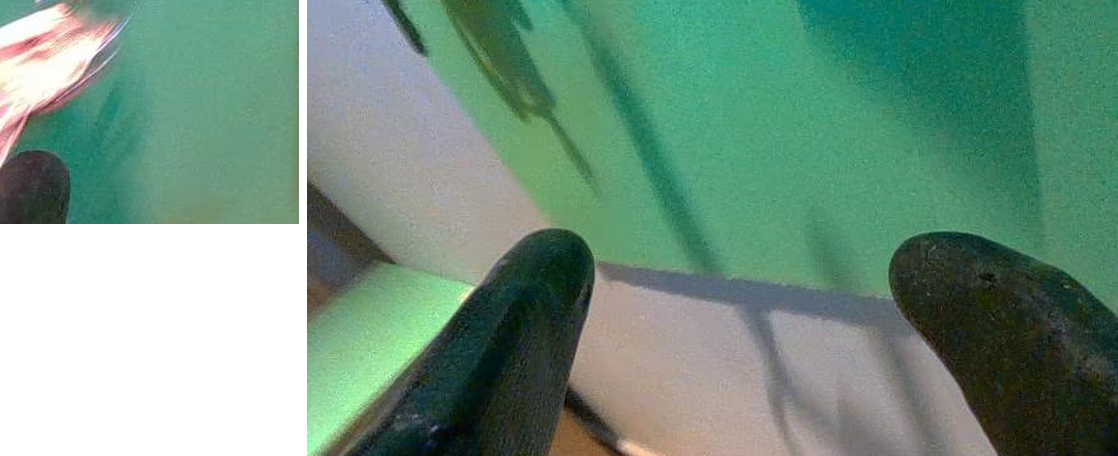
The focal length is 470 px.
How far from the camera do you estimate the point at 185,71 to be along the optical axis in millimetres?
156

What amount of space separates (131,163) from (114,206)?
0.015m

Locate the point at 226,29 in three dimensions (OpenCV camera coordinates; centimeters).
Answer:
(2.6, -2.7, 15.9)

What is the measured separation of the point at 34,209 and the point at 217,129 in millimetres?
97

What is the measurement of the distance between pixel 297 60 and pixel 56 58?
85mm

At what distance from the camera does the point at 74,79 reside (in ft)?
0.449

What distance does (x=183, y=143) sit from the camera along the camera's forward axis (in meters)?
0.161

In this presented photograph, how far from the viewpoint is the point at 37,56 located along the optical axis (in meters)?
0.133

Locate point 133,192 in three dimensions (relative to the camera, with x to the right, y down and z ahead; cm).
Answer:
(-0.5, 2.7, 15.6)

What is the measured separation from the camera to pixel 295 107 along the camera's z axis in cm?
16.9

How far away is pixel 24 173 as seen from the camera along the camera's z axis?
0.283 ft

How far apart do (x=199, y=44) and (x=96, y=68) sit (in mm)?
37

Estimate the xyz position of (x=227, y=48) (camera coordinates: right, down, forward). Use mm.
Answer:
(26, -21, 160)

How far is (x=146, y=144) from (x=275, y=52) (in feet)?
0.181

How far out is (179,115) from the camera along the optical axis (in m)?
0.158

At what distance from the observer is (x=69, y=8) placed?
135 millimetres

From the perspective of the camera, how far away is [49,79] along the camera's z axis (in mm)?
133

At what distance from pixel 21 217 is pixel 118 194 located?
0.082 m
